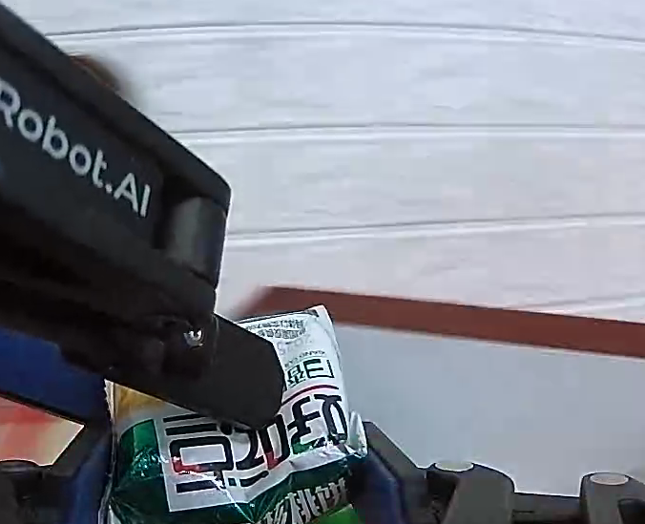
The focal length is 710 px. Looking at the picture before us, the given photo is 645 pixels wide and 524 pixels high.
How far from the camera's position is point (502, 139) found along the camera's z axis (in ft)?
1.669

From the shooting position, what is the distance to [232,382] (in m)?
0.113

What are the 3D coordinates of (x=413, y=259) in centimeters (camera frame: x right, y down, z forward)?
(6.7, -0.2, 51.6)

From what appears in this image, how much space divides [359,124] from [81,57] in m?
0.193

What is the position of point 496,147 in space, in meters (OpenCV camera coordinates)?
(0.130, -0.084, 0.509)

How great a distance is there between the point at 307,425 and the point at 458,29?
422 millimetres

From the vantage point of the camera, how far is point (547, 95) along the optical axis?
50.8 cm

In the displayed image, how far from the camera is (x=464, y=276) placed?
20.82 inches

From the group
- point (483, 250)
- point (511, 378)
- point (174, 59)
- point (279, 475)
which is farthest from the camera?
point (483, 250)

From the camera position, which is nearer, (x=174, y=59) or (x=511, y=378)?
(x=511, y=378)

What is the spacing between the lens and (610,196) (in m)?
0.540

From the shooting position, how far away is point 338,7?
0.459 meters

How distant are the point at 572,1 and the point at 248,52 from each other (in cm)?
25.3

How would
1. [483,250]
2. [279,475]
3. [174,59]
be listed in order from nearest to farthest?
[279,475], [174,59], [483,250]

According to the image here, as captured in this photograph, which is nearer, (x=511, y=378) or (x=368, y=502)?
(x=368, y=502)

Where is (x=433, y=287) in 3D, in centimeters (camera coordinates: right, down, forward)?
(8.3, 1.9, 52.6)

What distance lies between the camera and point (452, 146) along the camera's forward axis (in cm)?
50.2

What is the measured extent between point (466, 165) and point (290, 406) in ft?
1.348

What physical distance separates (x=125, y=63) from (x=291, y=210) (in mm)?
151

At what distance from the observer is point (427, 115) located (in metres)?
0.492

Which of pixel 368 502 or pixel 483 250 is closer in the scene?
pixel 368 502

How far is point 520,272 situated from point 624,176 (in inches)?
4.76

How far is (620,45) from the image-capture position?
51.1 cm
